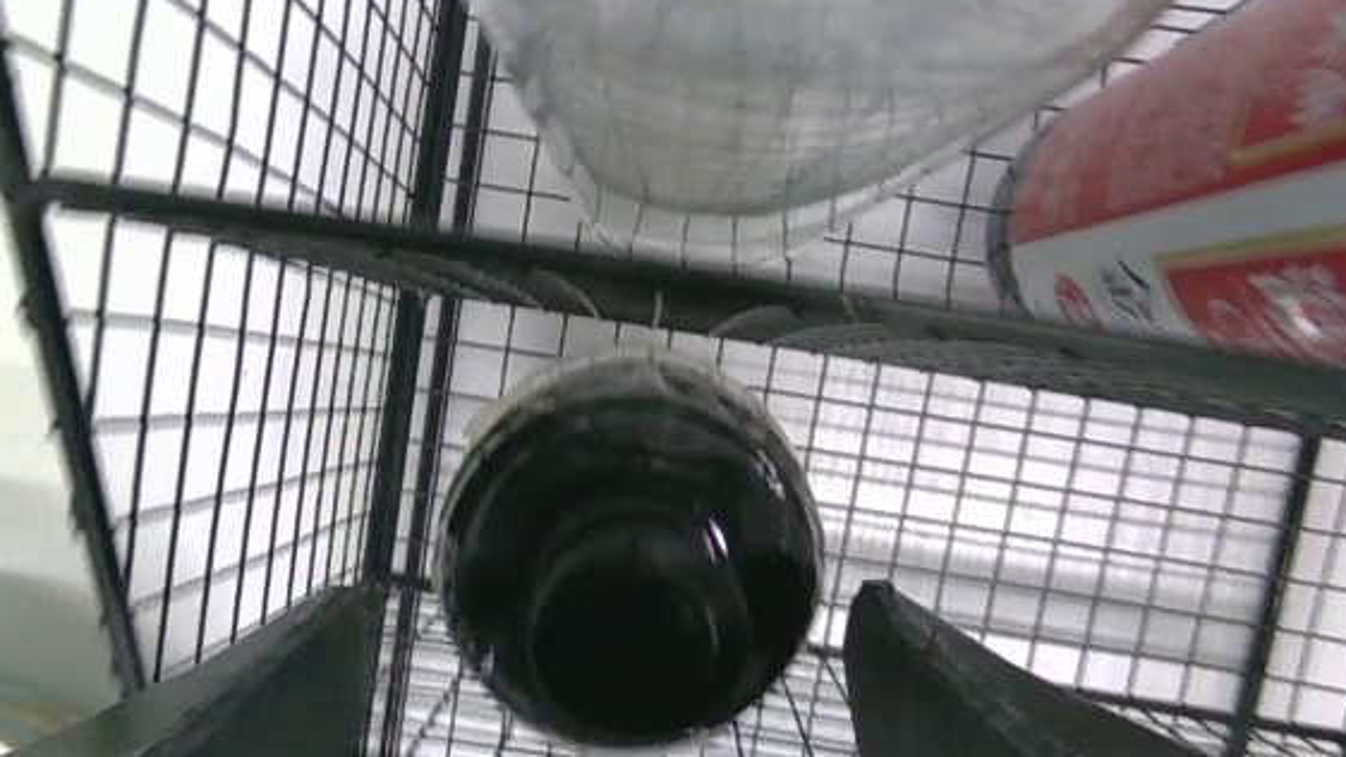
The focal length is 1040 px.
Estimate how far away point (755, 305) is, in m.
0.107
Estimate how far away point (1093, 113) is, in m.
0.203
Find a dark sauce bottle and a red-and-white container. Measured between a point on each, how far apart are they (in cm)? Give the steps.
Dark sauce bottle: pixel (631, 542), depth ~ 12.0 cm
Red-and-white container: pixel (1328, 195), depth ~ 11.7 cm
Gap across the image ~ 8.9 cm
Depth gap = 12.0 - 11.7 = 0.3 cm
Distance = sqrt(gap across the image**2 + depth gap**2) = sqrt(8.9**2 + 0.3**2) = 8.9 cm
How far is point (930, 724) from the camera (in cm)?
11.1
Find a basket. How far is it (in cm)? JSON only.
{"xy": [1287, 554], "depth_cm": 28.7}
